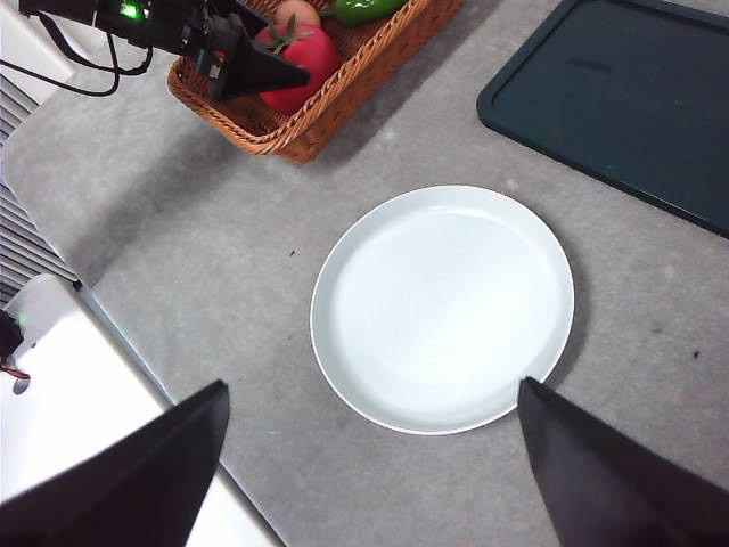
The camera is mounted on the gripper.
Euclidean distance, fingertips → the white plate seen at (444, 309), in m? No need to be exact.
Something like 0.25 m.

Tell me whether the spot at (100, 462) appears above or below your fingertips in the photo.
The spot at (100, 462) appears below the fingertips in the photo.

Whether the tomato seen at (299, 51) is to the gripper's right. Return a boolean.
False

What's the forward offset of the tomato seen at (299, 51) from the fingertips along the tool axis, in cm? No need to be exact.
Roughly 37 cm.

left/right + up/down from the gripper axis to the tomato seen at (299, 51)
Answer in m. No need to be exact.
Move 0.06 m left and 0.09 m up.

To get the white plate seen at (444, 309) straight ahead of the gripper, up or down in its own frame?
Shift down.

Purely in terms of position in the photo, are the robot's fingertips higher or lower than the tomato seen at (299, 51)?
The robot's fingertips are lower in the photo.

